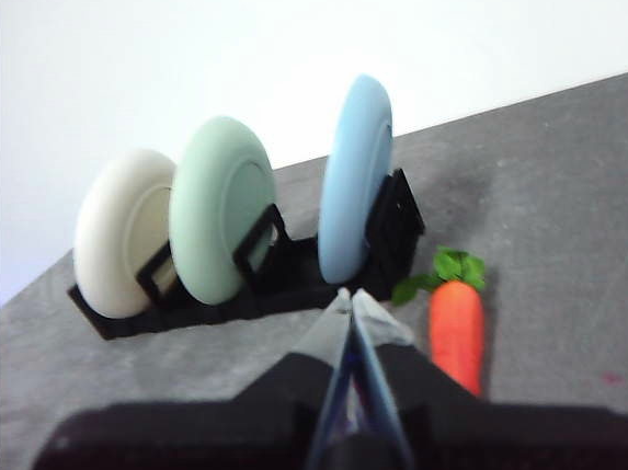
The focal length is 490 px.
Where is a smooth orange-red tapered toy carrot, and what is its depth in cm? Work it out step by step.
Pixel: (455, 302)
Opposite edges: (429, 336), (482, 338)
Apparent span = sqrt((482 - 429)^2 + (338 - 336)^2) = 53 px
Real span ≈ 3.7 cm
Distance from the camera = focal length * real span / apparent span = 490 * 3.7 / 53 = 34.2 cm
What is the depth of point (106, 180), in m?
0.500
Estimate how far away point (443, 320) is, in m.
0.363
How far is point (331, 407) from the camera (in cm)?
9.1
